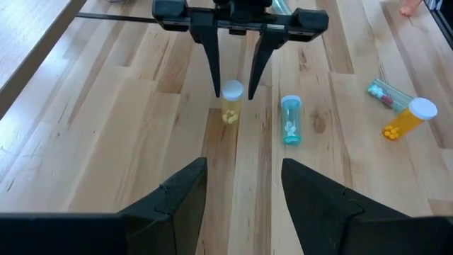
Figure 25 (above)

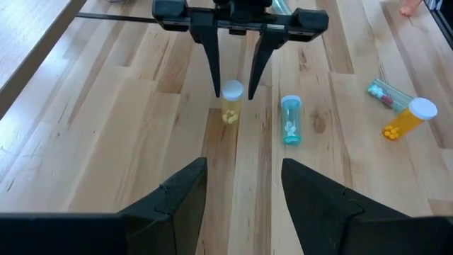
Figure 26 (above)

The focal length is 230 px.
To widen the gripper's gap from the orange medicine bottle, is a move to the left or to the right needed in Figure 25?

Left.

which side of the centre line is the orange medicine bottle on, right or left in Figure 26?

Right.

